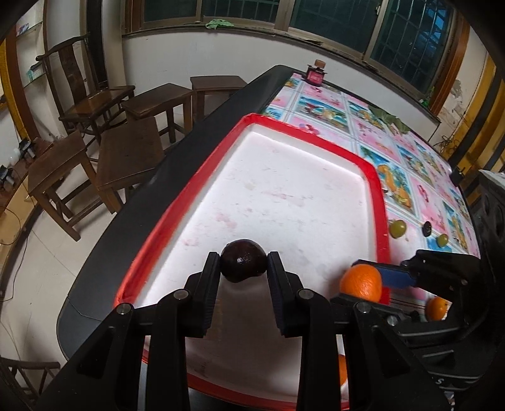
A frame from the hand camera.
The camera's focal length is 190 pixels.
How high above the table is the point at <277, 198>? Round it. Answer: 0.00m
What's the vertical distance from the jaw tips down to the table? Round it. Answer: 0.03m
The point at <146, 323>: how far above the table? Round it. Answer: 0.08m
